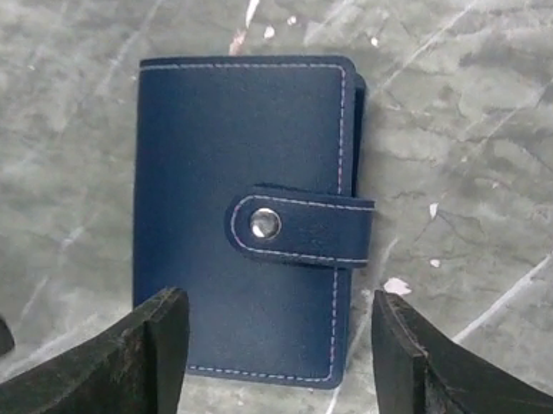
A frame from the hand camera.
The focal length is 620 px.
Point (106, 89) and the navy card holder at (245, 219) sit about 3.1 in from each other.
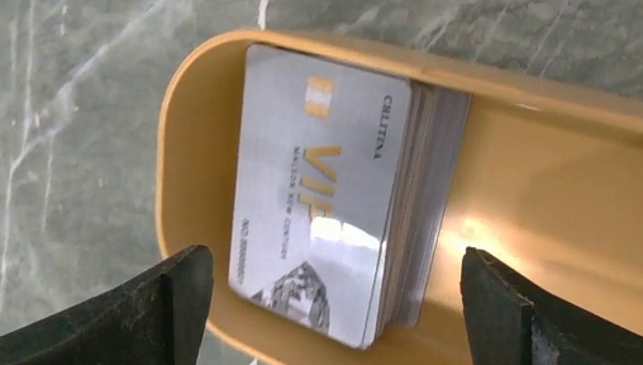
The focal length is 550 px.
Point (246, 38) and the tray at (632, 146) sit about 4.3 in from each other.
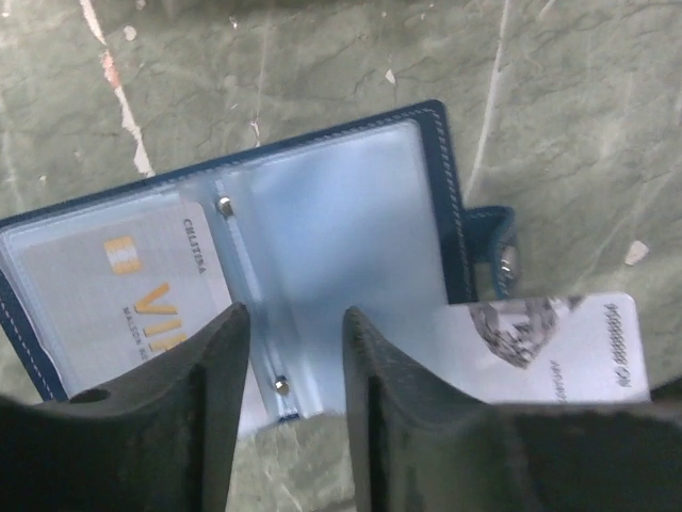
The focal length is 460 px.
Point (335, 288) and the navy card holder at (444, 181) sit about 2.1 in from each other.
